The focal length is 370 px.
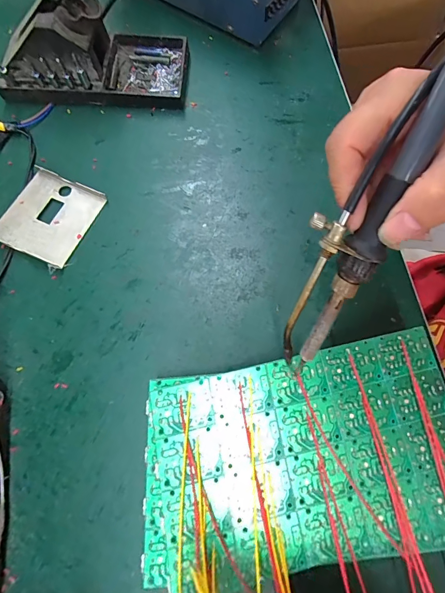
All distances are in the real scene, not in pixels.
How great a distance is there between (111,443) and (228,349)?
0.316 feet

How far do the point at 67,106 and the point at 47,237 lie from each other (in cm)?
13.4

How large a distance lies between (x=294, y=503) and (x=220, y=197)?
0.22m

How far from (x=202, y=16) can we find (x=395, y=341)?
37.2 centimetres

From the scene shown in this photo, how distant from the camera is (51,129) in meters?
0.33

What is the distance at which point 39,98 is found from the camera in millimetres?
336

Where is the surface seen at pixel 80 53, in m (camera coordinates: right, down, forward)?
(-0.118, -0.205, 0.291)

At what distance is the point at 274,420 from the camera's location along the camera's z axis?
23.1 centimetres

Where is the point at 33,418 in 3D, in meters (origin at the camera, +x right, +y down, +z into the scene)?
(-0.125, 0.077, 0.282)

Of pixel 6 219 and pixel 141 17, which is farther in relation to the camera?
pixel 141 17

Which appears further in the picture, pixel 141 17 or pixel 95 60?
pixel 141 17

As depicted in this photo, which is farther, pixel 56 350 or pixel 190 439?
pixel 56 350

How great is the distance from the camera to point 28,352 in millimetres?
292

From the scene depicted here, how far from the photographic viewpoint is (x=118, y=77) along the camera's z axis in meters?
0.34

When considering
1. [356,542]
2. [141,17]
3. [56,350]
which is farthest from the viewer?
[141,17]

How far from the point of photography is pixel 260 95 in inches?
13.06

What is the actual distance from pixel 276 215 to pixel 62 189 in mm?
183

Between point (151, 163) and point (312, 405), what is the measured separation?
23.6 cm

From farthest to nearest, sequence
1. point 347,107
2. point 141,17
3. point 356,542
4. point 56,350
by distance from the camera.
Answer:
1. point 141,17
2. point 347,107
3. point 56,350
4. point 356,542

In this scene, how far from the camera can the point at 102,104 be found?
0.33 meters

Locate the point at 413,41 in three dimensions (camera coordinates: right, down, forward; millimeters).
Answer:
(446, -598, 722)

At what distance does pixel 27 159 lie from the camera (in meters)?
0.33

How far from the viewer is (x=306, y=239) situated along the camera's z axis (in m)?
0.29
